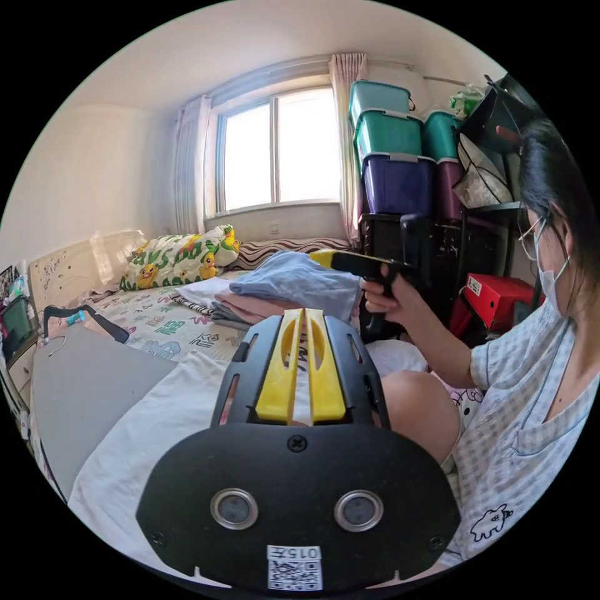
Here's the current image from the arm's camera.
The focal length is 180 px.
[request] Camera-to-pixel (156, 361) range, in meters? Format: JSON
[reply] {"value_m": 0.37}
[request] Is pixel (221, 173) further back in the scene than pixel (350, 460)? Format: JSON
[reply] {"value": true}
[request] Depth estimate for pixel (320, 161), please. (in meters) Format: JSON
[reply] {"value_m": 1.57}
